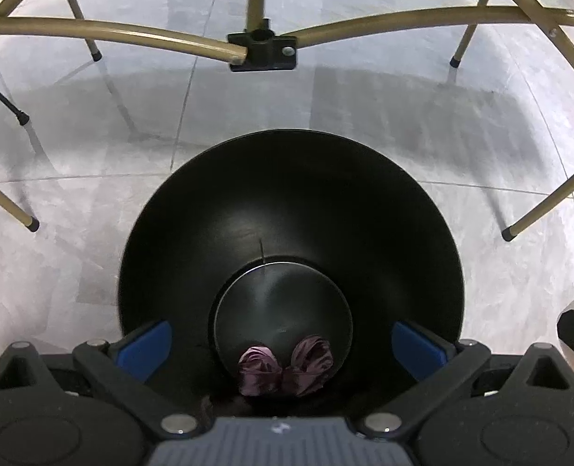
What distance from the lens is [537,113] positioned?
0.640 meters

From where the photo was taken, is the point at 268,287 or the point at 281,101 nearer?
the point at 268,287

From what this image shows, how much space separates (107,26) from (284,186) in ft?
0.621

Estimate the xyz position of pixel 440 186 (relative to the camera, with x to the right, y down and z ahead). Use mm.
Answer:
(259, -80, 545)

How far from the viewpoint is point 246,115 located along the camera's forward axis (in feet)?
1.906

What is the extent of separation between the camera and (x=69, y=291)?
1.497 ft

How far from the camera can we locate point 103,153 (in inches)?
21.53

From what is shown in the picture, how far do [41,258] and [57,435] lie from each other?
560 millimetres

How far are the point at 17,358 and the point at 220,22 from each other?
811 mm

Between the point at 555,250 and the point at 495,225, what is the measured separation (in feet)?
0.503

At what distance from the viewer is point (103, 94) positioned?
59.9cm

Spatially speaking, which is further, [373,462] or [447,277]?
[447,277]

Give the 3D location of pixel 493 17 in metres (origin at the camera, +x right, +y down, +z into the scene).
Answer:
(0.143, -0.150, 0.175)

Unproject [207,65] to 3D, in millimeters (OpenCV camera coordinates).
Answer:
(-158, -338, 629)

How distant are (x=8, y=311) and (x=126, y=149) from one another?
0.354m

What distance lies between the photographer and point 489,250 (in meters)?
0.506

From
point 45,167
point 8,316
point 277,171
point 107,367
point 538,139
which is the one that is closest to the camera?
point 107,367

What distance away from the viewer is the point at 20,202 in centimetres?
50.8

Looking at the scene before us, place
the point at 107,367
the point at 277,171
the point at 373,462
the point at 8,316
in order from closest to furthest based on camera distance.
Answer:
the point at 373,462 < the point at 107,367 < the point at 277,171 < the point at 8,316

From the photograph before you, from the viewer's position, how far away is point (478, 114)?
616 mm

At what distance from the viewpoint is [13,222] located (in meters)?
0.492

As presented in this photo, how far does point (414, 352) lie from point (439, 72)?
2.385ft

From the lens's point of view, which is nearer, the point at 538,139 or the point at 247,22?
the point at 247,22
